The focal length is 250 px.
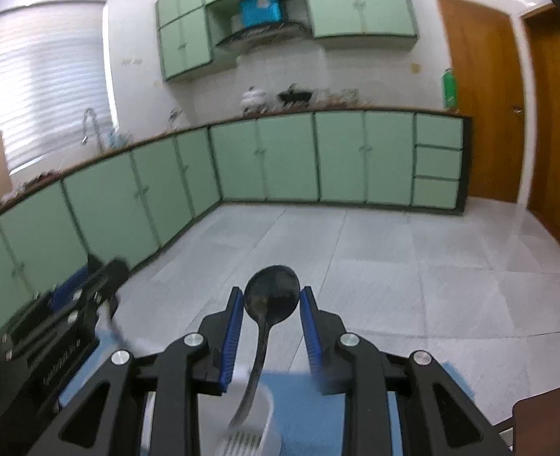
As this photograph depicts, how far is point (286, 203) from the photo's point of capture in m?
2.09

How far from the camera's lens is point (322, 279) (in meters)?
1.17

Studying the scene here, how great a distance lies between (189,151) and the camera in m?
1.78

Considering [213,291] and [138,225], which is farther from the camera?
[138,225]

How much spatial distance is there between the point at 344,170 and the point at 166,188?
1291 millimetres

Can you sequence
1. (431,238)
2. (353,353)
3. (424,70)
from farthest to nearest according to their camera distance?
(424,70), (431,238), (353,353)

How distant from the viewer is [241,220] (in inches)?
75.13

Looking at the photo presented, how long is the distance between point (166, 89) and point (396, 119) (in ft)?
7.00

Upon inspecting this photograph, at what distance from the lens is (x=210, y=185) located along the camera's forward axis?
2089 mm

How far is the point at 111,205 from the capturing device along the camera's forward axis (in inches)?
45.71

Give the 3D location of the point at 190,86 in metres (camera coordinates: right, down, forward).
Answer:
(-0.990, -1.610, 2.296)

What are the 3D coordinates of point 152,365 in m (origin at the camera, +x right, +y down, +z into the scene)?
(-0.043, 0.046, 0.065)

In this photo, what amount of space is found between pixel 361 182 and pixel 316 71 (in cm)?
111.2

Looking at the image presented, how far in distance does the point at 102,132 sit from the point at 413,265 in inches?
92.86

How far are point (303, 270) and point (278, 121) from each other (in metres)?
1.13

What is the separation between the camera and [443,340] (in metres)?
0.71

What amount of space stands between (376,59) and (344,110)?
0.76 m

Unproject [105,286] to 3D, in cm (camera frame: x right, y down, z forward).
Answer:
(-11.2, 3.7, 12.5)

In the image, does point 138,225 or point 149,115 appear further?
point 149,115

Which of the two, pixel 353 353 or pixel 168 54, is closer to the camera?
pixel 353 353

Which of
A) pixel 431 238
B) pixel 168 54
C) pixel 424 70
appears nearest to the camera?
pixel 431 238

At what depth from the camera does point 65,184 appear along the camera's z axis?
34.56 inches

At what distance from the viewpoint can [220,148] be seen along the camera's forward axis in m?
2.01
